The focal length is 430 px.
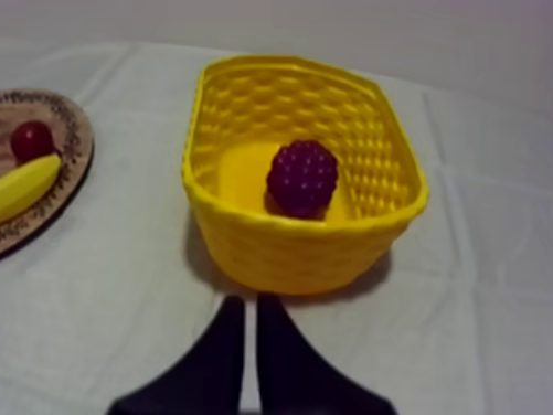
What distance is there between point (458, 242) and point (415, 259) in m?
0.063

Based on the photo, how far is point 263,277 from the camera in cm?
30.9

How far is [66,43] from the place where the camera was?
0.606m

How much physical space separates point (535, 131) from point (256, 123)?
0.477m

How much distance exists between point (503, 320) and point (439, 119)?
1.055 feet

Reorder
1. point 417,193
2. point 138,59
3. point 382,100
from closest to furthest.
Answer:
point 417,193, point 382,100, point 138,59

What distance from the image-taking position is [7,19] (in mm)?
602

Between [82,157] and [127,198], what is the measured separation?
7.3 cm

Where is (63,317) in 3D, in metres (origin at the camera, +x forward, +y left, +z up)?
(0.298, 0.166, -0.086)

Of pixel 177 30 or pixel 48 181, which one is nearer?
pixel 48 181

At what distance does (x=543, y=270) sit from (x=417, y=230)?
157 millimetres

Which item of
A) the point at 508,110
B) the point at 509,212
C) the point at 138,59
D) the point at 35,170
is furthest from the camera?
the point at 508,110

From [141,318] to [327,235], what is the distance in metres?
0.157

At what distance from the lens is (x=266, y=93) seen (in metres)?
0.432

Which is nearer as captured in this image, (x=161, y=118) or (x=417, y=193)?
(x=417, y=193)

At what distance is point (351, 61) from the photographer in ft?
2.074

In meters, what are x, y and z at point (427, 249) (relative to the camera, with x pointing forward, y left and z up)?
(0.399, -0.147, -0.041)

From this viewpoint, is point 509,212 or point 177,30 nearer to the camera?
point 509,212

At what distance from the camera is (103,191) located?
39.7cm

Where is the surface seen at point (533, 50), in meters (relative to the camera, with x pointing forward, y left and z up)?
(0.586, -0.428, 0.261)

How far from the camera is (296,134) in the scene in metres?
0.465

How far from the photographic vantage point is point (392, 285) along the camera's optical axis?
0.365 m

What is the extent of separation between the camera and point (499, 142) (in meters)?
0.560
